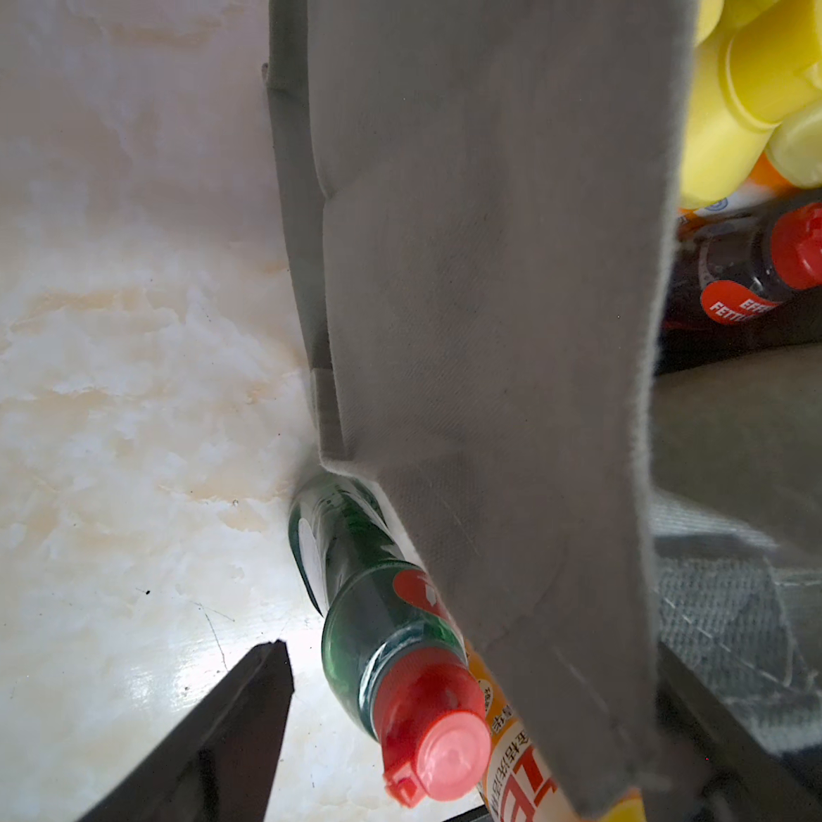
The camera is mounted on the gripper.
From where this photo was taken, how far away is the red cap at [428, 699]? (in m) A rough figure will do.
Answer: ~0.12 m
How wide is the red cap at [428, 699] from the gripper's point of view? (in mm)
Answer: ~29 mm
